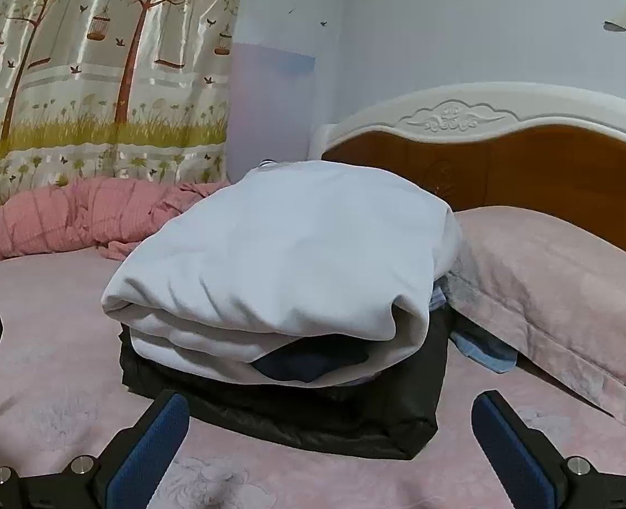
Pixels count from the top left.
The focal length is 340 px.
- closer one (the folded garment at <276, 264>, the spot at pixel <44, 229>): folded garment at <276, 264>
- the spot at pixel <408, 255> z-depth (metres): 0.186
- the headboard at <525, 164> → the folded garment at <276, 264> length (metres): 0.748
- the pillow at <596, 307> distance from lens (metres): 0.284
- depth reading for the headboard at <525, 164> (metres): 0.678
